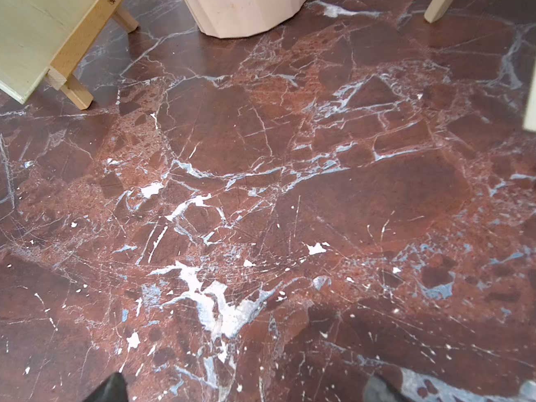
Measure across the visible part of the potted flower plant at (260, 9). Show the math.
True span ≈ 13.2 cm
Opposite edges: (189, 9), (299, 9)
Span in the image = 299 - 189 = 110 px
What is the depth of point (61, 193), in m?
0.280
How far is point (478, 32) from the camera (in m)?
0.264
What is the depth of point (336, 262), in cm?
18.9
